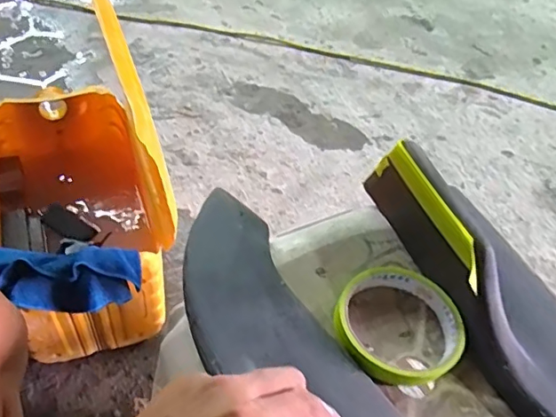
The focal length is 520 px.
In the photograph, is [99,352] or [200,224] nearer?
[200,224]

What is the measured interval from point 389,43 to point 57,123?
0.984 meters

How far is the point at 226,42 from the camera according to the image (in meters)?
1.414

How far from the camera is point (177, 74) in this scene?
1.310 m

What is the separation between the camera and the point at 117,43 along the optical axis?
59.5 centimetres

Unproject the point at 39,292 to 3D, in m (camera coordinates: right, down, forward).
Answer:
(-0.300, 0.105, 0.610)

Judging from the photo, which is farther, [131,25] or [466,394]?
[131,25]

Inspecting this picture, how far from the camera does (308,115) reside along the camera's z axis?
125.9 centimetres

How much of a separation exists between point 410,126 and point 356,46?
0.344 m

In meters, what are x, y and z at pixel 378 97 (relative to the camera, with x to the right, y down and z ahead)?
(0.234, -0.267, 1.331)

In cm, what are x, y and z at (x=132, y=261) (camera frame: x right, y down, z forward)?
(-18.7, 6.8, 64.2)

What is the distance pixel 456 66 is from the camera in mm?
1474

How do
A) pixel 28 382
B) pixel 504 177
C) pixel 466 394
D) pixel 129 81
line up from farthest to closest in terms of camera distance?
1. pixel 504 177
2. pixel 28 382
3. pixel 129 81
4. pixel 466 394

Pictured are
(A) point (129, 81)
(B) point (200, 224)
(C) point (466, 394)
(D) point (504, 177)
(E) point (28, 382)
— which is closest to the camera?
(C) point (466, 394)

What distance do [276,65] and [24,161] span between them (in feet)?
2.331

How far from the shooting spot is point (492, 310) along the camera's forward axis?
38.8 cm

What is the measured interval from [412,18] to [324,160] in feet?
2.244

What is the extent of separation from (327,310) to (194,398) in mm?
162

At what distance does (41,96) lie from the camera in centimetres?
83.0

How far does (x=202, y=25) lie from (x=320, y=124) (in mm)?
503

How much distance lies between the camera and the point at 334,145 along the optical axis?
1211 mm

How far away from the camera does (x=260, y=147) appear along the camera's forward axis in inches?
45.78

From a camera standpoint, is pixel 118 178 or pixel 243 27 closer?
pixel 118 178
